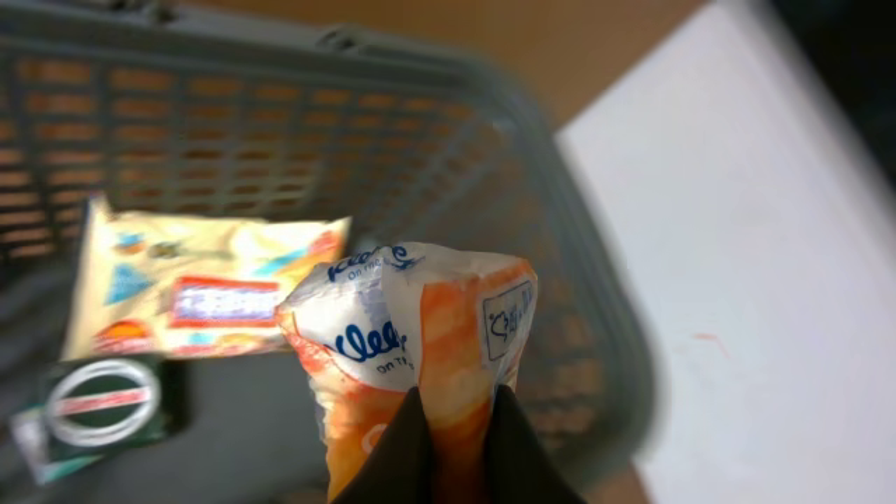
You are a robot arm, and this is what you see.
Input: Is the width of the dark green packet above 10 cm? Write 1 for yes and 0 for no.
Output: 0
